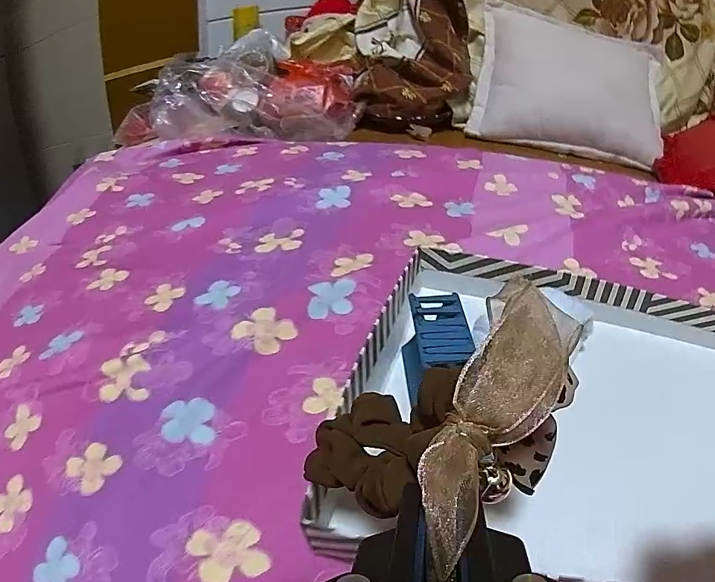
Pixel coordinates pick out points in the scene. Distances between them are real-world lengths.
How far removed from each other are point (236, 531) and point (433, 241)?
308mm

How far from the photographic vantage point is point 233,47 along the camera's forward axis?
85.7 centimetres

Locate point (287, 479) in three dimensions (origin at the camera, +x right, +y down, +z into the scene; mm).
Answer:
(-40, 98, 229)

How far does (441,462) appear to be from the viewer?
10.2 centimetres

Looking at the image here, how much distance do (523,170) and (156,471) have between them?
0.544 metres

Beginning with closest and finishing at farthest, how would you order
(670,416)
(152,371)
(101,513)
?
(101,513)
(670,416)
(152,371)

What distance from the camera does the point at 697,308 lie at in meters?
0.279

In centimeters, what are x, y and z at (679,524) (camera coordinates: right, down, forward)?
(17.2, 12.1, 17.8)

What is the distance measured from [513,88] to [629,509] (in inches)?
32.47

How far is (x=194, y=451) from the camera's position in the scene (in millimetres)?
245

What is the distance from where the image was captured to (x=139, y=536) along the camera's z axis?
0.201 metres

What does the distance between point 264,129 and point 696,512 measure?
821 millimetres

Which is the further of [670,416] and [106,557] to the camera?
[670,416]

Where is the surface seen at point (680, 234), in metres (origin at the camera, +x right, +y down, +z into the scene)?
(0.381, -0.086, 0.454)

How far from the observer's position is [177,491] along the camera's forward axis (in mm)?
224

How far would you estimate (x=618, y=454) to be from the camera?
0.221 metres

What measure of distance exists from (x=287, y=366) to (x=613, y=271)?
306mm

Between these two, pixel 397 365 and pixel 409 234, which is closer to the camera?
pixel 397 365

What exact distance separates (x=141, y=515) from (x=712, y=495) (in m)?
0.331

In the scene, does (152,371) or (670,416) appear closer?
(670,416)

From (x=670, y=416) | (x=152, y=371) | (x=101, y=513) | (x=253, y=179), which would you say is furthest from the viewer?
(x=253, y=179)

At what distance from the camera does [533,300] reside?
0.456 ft

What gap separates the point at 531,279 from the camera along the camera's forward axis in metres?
0.322
